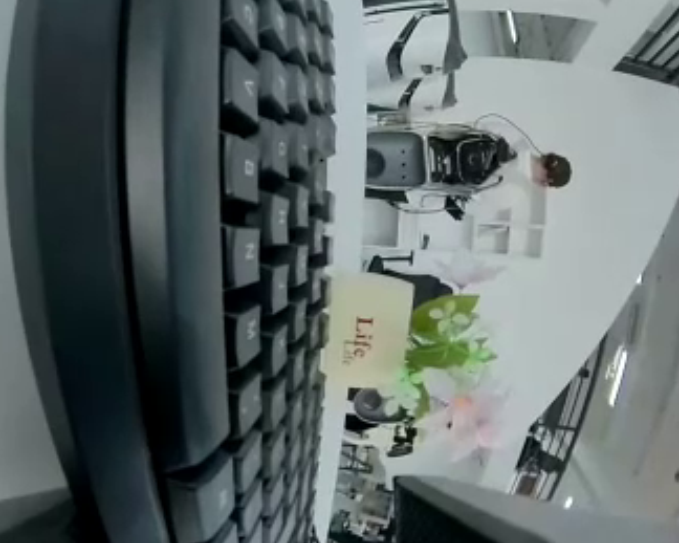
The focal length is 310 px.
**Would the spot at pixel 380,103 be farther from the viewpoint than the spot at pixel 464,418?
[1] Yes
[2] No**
[1] Yes

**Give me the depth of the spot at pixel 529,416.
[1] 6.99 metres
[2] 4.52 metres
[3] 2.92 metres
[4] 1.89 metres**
[3] 2.92 metres

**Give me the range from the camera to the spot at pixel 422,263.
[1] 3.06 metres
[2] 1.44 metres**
[1] 3.06 metres

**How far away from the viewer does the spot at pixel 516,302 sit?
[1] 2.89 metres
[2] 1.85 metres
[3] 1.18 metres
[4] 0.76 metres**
[1] 2.89 metres

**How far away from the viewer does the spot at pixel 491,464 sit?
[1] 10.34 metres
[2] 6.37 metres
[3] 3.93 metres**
[3] 3.93 metres

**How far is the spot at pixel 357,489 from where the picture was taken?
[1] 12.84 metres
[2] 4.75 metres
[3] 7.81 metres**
[2] 4.75 metres

